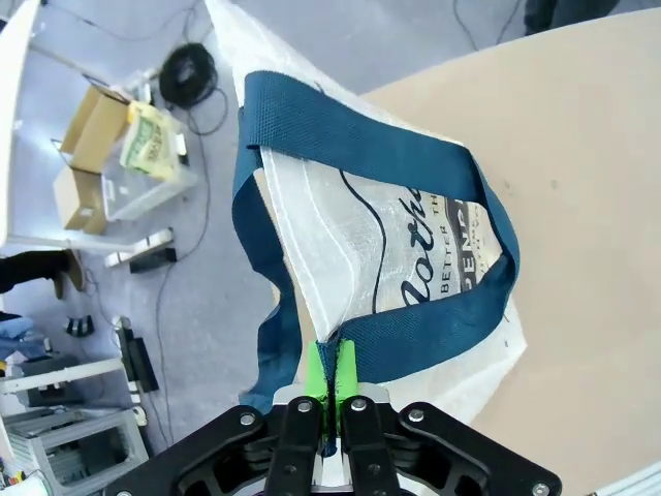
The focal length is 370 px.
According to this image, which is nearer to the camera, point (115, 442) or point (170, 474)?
point (170, 474)

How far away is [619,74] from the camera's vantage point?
13.13 inches

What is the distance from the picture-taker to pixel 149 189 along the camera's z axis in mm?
1689

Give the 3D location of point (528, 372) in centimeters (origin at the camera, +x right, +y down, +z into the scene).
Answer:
(21.9, 12.1, 38.0)

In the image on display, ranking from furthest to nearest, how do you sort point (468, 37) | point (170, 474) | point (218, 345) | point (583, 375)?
point (218, 345) > point (468, 37) > point (583, 375) > point (170, 474)

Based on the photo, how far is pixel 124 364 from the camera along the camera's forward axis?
191.5 cm

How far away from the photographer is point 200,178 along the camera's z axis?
166.8 cm

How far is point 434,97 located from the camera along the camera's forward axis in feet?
1.36

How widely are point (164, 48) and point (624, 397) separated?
229.5cm

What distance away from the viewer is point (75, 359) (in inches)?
84.50

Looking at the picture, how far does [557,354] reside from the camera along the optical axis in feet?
1.21

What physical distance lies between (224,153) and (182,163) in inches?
8.35

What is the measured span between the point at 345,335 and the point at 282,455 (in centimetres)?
7.0

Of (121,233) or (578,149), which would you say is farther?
(121,233)

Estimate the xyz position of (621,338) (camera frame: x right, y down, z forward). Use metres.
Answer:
(0.330, 0.083, 0.343)

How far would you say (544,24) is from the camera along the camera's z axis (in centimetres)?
89.1

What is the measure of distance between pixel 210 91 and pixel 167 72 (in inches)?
11.07

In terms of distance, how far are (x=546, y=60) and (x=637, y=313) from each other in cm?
32.7

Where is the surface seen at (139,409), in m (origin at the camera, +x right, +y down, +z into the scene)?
(-1.190, 0.857, 1.916)

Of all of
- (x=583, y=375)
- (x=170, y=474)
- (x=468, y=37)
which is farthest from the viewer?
(x=468, y=37)

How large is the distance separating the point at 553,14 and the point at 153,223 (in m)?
1.98

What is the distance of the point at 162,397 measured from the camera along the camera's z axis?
5.995 ft

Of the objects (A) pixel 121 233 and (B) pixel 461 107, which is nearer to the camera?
(B) pixel 461 107
